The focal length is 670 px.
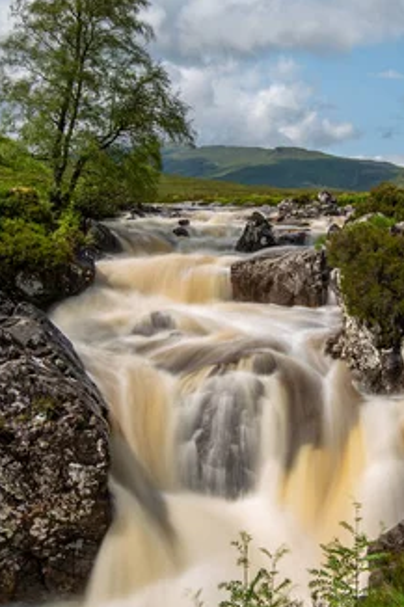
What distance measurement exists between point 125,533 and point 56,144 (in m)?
21.6

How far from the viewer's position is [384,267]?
17508 millimetres

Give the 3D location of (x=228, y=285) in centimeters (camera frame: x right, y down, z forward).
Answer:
(94, -59, 2411)

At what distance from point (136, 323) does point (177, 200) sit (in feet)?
187

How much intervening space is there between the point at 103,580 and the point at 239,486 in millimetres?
3536

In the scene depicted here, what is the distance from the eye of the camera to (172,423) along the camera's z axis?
14128 mm

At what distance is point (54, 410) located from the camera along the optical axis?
11.4m

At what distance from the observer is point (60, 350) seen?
13.4 metres

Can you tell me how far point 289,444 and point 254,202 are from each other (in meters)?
51.2

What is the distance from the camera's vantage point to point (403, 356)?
1587 centimetres

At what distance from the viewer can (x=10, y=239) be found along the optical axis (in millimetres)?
18707

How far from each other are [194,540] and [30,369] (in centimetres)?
428

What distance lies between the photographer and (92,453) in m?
11.2

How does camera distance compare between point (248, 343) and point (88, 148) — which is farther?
point (88, 148)

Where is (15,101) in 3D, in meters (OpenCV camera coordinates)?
(-7.83, -8.42, 29.46)

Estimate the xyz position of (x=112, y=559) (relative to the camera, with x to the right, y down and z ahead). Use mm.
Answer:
(-1498, 4280, 10801)

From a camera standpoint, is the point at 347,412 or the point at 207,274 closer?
the point at 347,412

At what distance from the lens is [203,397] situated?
574 inches

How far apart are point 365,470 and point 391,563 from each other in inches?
223

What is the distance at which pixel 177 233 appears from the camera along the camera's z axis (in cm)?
3296

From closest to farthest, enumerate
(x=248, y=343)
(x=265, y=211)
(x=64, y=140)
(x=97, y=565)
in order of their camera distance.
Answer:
(x=97, y=565) < (x=248, y=343) < (x=64, y=140) < (x=265, y=211)

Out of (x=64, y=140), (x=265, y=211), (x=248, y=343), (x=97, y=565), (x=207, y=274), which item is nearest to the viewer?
(x=97, y=565)
